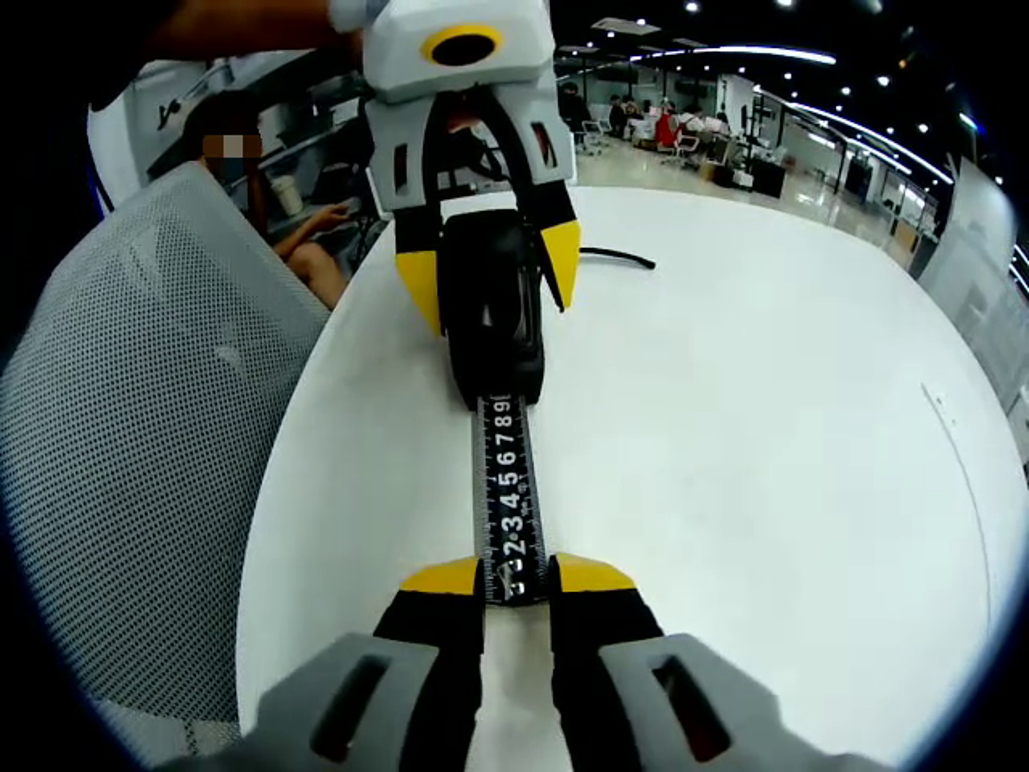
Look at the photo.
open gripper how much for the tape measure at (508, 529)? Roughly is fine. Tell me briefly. roughly 24 mm
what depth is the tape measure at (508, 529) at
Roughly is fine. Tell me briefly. Roughly 120 mm from the viewpoint.
